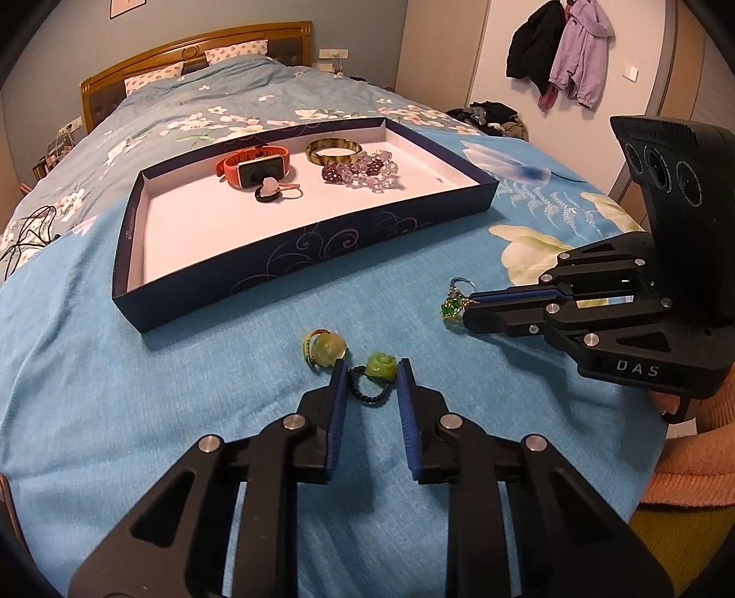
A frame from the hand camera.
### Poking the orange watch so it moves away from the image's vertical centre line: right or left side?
Right

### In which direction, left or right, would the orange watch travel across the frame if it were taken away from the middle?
Left

